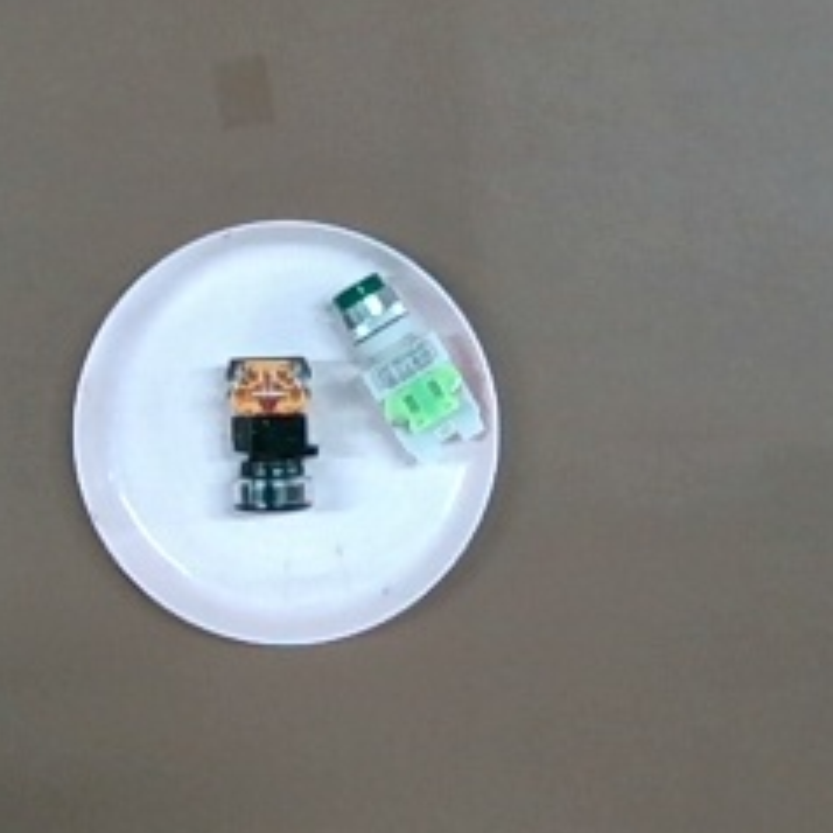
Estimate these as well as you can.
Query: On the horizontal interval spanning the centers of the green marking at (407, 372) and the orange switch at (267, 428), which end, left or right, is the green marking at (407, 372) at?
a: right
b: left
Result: a
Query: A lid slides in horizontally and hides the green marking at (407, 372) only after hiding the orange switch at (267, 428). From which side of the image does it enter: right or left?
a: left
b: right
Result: a
